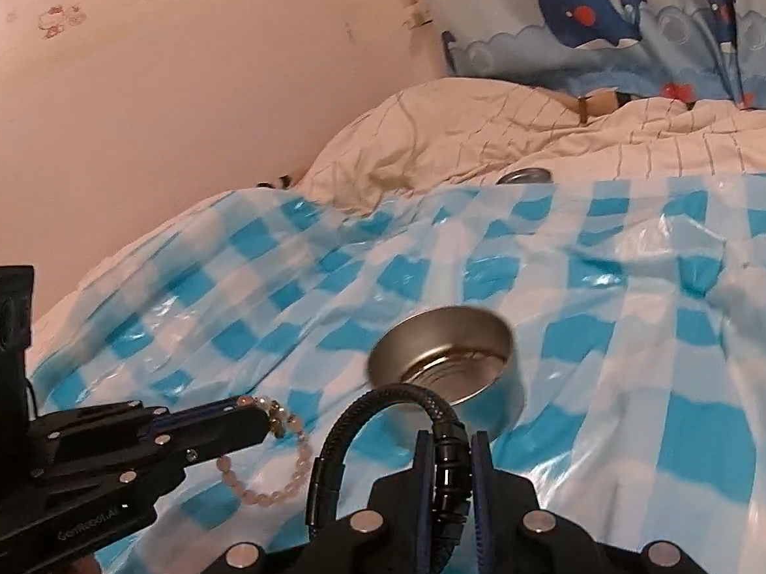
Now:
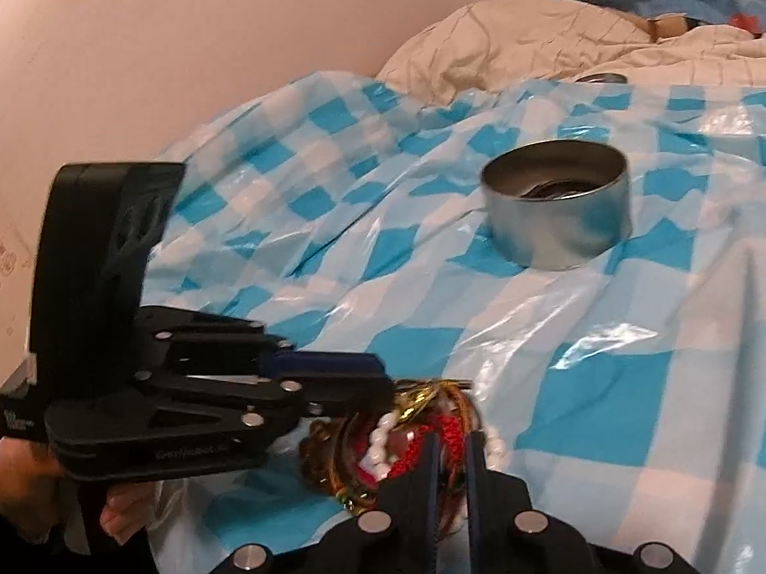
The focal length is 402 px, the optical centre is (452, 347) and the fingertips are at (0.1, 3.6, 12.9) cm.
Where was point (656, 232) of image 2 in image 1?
[542, 422]
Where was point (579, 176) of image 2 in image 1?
[477, 343]
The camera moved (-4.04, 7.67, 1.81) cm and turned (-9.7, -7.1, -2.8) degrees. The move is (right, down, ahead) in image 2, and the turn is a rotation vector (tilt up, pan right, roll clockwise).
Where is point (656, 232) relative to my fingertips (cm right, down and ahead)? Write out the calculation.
Match in image 1: (542, 422)
Lens distortion: too large to triangulate
Estimated depth ≈ 20.8 cm
Right of the camera ≈ 12.0 cm
Down from the camera ≈ -6.8 cm
Offset = (right, down, depth) − fingertips = (12.0, -6.8, 20.8) − (0.1, 3.6, 12.9) = (11.9, -10.4, 7.9) cm
Is that point where the fingertips would close? no
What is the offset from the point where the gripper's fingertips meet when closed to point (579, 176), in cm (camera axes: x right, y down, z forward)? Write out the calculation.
Match in image 1: (477, 343)
Lens distortion: too large to triangulate
Estimated depth ≈ 26.3 cm
Right of the camera ≈ 9.3 cm
Down from the camera ≈ -12.5 cm
Offset = (right, down, depth) − fingertips = (9.3, -12.5, 26.3) − (0.1, 3.6, 12.9) = (9.2, -16.1, 13.4) cm
Is that point where the fingertips would close? no
